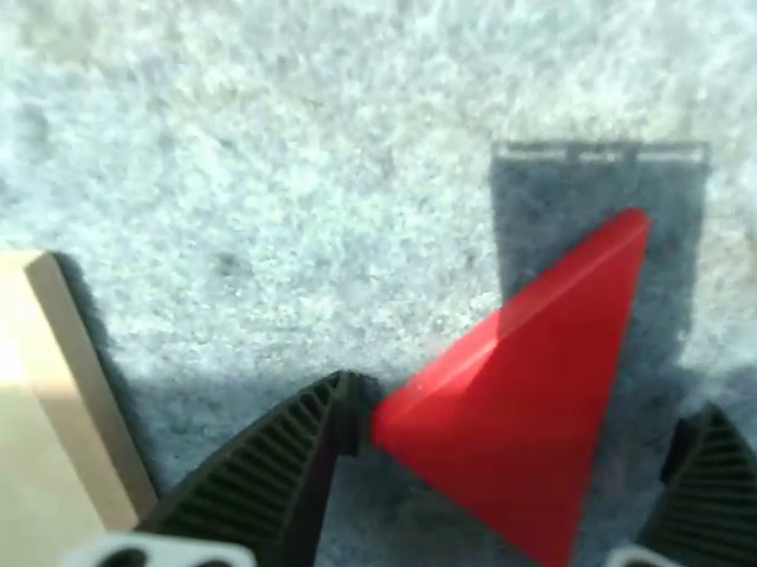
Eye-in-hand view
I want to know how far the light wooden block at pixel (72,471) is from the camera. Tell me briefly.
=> I'd estimate 12.8 centimeters.
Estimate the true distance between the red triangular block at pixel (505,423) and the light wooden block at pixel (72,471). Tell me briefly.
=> About 10.3 centimeters.
